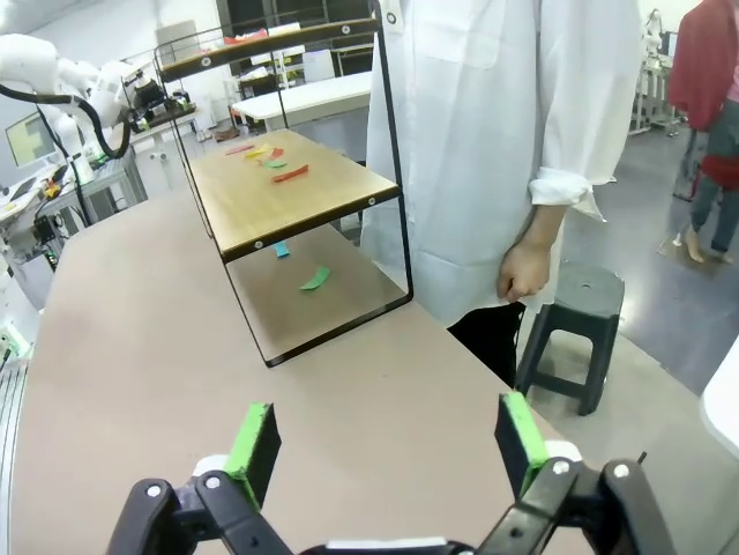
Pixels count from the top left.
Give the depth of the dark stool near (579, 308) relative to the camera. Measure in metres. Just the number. 1.114
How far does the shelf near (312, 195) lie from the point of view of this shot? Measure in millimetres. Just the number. 458
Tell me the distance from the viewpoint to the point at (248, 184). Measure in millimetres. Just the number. 519
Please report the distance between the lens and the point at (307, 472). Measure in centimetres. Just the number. 36.0
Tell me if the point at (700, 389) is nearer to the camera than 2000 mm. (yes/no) Yes.
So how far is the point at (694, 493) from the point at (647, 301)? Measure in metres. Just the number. 0.929
